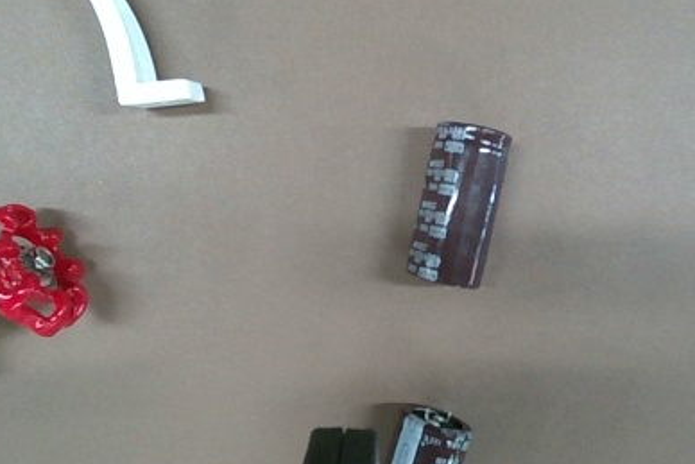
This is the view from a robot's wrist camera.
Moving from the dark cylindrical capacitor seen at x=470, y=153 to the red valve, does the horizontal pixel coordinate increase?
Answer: No.
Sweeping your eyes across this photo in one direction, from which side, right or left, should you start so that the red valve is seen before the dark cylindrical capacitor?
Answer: Left.
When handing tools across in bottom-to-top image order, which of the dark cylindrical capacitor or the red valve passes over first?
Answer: The red valve.
